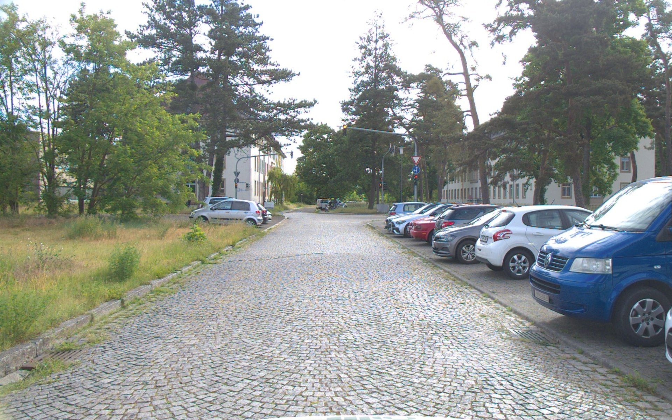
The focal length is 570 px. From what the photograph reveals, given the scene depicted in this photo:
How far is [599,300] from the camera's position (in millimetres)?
6518

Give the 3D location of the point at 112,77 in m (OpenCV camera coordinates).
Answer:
(-12.01, -6.44, 29.68)

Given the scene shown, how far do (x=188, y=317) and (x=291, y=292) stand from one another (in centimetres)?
219

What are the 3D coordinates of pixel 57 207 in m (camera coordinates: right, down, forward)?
(-13.46, 0.03, 26.81)

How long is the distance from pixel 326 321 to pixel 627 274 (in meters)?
3.64

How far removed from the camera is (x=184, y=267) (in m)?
12.8

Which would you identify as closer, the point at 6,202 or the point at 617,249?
the point at 617,249

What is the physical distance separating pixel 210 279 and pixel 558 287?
22.5 ft

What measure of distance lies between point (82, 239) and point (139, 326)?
13878mm

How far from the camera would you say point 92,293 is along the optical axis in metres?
8.25

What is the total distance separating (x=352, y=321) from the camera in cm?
725

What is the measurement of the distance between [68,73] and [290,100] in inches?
963

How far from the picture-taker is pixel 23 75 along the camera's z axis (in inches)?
1102

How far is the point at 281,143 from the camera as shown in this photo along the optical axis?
153 ft

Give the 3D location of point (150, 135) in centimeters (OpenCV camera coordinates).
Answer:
(-888, -315, 2627)

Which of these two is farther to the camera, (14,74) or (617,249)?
(14,74)

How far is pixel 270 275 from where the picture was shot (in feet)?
38.5

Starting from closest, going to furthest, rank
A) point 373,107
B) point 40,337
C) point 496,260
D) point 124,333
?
point 40,337 < point 124,333 < point 496,260 < point 373,107

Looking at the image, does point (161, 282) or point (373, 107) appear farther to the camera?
point (373, 107)

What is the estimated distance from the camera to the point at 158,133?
2697cm

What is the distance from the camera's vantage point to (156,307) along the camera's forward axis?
331 inches

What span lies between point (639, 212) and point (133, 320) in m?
6.68

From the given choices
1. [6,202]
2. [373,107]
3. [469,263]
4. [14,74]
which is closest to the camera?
[469,263]
